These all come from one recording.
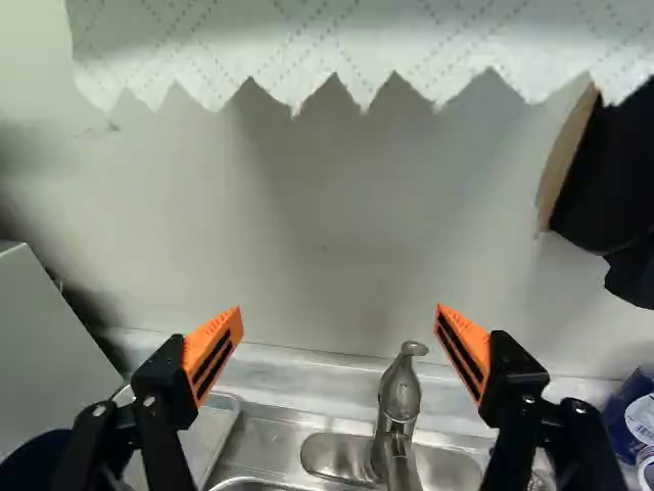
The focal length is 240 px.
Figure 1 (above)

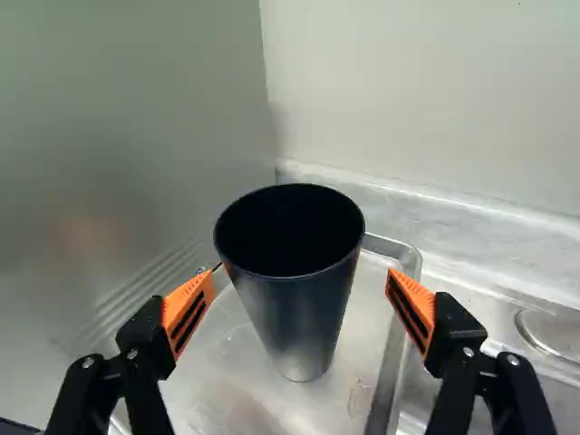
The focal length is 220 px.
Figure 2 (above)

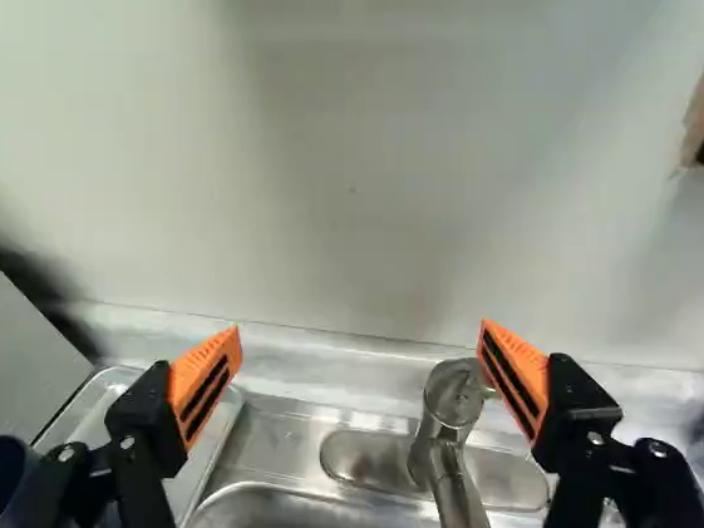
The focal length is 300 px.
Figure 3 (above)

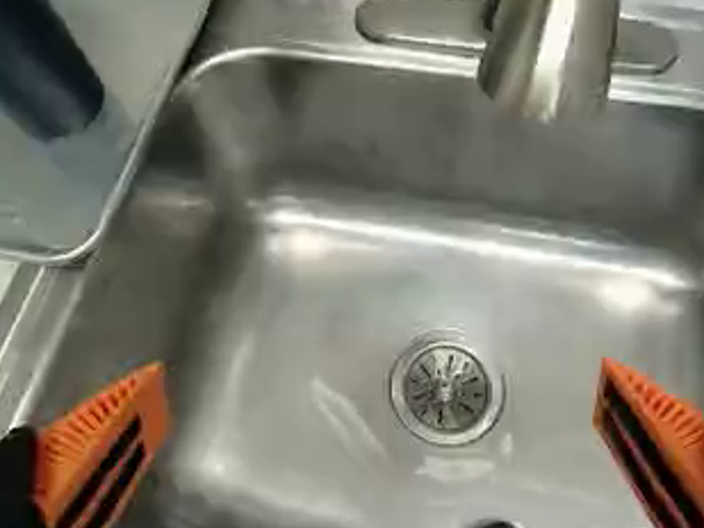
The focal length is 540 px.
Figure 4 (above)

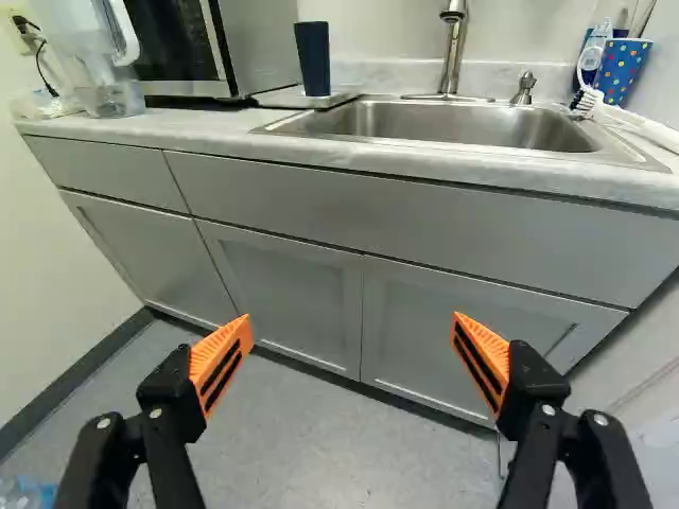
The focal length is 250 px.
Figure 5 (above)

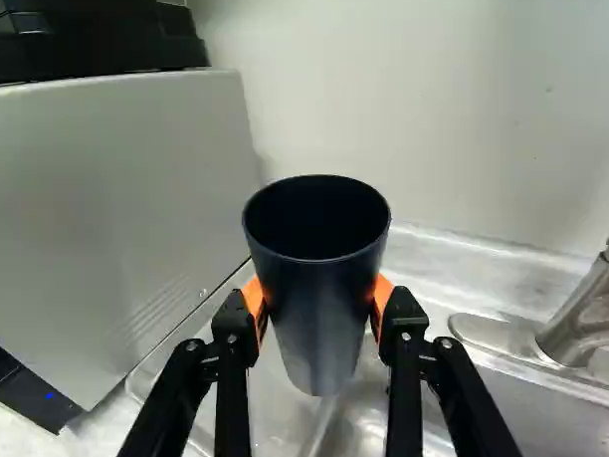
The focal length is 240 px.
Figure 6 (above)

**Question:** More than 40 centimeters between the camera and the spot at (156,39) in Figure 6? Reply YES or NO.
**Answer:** NO

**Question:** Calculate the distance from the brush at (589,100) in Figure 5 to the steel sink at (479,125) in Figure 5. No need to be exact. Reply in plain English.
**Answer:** About 25 centimeters apart.

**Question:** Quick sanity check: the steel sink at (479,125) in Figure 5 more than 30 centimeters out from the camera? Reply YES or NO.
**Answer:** YES

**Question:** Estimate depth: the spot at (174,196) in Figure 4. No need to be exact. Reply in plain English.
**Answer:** About 46 centimeters from the camera.

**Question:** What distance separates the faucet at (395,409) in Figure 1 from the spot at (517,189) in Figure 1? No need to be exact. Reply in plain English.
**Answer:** Looks like 27 centimeters.

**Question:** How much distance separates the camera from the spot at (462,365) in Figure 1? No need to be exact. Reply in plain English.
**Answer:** Estimated at 14 centimeters.

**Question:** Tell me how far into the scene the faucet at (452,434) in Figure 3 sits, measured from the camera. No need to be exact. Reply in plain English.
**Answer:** 25 centimeters or so.

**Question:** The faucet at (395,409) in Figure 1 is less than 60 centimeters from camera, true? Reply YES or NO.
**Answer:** YES

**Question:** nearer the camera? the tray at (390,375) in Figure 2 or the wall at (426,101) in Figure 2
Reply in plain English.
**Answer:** The closer one is the tray.

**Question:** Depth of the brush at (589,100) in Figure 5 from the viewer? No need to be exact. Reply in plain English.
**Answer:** The depth is 48 centimeters.

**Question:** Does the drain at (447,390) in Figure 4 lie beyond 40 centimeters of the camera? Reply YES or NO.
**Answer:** YES

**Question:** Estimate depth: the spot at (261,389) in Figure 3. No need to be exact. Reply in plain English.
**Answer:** 44 centimeters.

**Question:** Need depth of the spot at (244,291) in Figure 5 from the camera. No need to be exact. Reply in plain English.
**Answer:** The camera is 78 centimeters from the spot at (244,291) in Figure 5.

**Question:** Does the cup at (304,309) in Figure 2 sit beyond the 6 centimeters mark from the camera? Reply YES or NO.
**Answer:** YES

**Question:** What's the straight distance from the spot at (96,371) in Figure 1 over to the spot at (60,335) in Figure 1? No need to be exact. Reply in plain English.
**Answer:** Best guess: 9 centimeters.

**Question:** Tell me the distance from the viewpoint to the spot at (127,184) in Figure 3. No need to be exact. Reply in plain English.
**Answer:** 31 centimeters or so.

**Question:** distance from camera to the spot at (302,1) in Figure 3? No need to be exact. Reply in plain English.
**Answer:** About 19 centimeters.

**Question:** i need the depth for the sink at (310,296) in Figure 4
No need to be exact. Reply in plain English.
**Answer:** Roughly 59 centimeters from the viewpoint.

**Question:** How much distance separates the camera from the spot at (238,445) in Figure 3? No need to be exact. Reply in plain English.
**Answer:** Roughly 38 centimeters.

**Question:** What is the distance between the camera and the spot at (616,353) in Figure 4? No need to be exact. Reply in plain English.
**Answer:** Approximately 54 centimeters.

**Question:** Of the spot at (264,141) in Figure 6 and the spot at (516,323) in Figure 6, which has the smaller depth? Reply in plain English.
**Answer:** The spot at (516,323) in Figure 6 is closest.

